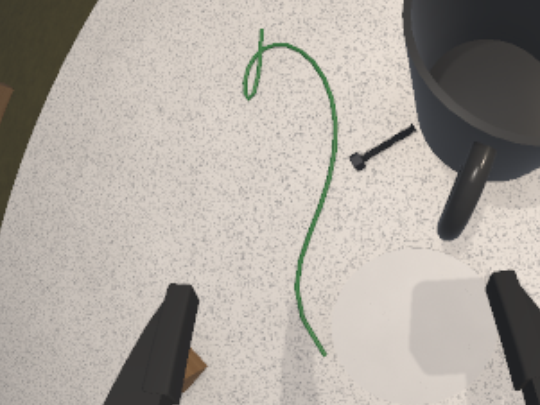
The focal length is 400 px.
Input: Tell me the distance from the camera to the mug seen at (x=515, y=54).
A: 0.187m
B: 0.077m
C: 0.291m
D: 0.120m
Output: A
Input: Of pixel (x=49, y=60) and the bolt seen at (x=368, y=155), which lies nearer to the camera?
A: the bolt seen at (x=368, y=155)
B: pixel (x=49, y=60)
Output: A
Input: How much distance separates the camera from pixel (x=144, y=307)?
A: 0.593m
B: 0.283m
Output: B
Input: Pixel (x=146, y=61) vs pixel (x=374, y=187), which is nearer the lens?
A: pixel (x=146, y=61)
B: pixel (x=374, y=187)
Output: B
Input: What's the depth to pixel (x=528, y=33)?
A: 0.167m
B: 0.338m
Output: A
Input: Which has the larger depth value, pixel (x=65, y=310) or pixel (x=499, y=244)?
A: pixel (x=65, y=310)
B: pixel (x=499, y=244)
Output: A
